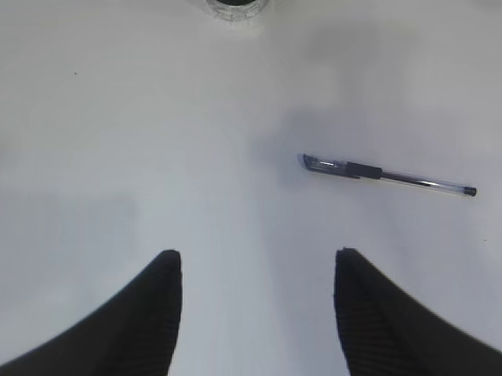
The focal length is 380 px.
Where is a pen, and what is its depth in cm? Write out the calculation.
Position in the image: (388, 173)
Endpoints: (300, 161), (476, 190)
Apparent span = √((476 - 300)² + (190 - 161)²) = 178 px
Physical span ≈ 15.2 cm
Distance = focal length · physical span / apparent span = 380 · 15.2 / 178 = 32.4 cm
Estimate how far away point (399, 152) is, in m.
0.34
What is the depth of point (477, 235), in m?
0.33
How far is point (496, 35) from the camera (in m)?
0.37
